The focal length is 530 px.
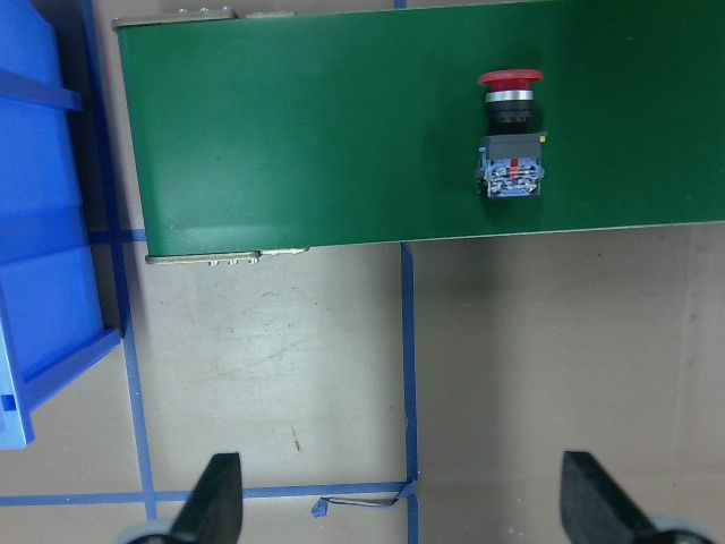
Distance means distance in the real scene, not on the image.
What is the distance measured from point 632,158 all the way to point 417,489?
1.099 ft

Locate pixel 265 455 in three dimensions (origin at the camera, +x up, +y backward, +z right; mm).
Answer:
(-166, -480, -96)

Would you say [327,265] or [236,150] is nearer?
[236,150]

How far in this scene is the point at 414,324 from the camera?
1.502 ft

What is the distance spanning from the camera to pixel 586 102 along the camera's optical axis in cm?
36.0

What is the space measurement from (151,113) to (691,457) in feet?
1.78

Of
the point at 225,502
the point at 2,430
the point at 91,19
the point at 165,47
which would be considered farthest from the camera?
the point at 91,19

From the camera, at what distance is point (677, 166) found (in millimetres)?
365

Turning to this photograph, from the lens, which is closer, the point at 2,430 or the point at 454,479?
the point at 2,430

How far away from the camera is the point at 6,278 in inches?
12.94

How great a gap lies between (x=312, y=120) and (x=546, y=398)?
31.5cm

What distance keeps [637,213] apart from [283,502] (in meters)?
0.39

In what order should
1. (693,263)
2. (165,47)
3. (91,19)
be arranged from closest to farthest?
1. (165,47)
2. (91,19)
3. (693,263)

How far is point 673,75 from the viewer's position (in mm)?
353

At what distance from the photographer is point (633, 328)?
1.515 ft

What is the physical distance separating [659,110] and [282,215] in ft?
0.88

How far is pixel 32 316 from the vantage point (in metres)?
0.35

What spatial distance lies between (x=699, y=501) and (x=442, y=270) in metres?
0.34

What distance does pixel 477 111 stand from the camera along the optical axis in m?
0.36

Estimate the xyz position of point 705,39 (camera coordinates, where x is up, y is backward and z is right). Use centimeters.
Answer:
(15.3, -34.6, 21.9)

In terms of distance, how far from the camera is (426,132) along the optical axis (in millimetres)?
363

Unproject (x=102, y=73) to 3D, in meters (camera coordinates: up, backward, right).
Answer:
(0.155, -0.410, -0.209)
